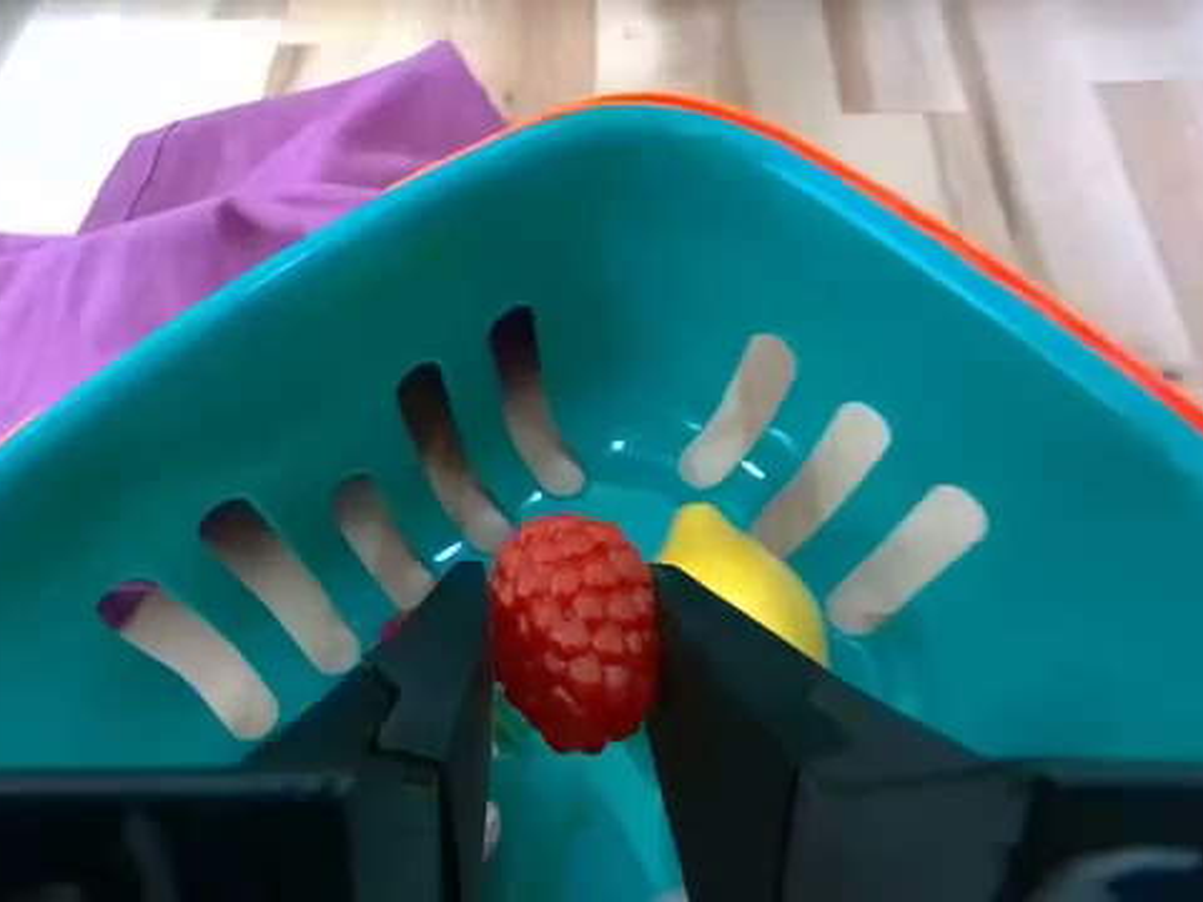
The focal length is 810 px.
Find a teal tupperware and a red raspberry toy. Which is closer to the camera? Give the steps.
Teal tupperware: at (640, 221), depth ≈ 18.4 cm
Red raspberry toy: at (572, 580), depth ≈ 9.3 cm
Depths: 9.3 < 18.4
Closer: red raspberry toy
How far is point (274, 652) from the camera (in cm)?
21.1
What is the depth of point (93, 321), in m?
0.228
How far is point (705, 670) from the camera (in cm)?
7.8
